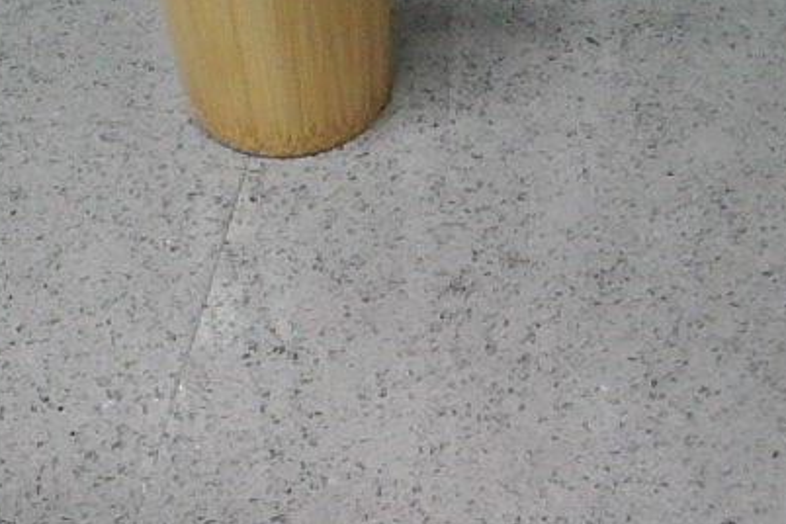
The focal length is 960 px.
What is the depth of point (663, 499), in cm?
28.6
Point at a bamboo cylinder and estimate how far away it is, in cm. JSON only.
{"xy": [276, 14], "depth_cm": 30.6}
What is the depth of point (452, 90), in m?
0.377
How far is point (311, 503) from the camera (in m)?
0.287
